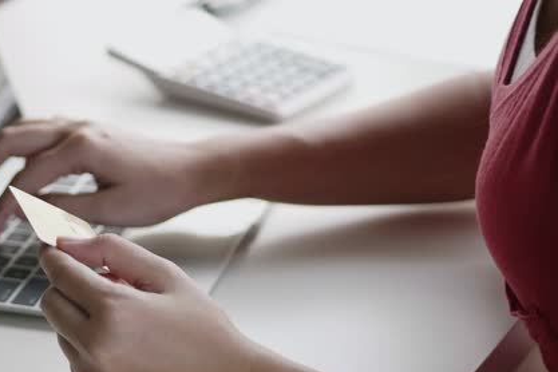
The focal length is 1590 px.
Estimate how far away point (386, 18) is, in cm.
144.0
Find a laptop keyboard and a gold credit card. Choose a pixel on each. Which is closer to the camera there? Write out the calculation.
Laptop keyboard: pixel (0, 258), depth ≈ 108.5 cm
Gold credit card: pixel (51, 220), depth ≈ 95.2 cm
Compare the depths: 95.2 < 108.5
Answer: gold credit card
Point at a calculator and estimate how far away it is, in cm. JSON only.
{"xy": [234, 68], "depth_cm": 129.8}
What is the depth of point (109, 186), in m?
1.103
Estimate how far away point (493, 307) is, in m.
1.015
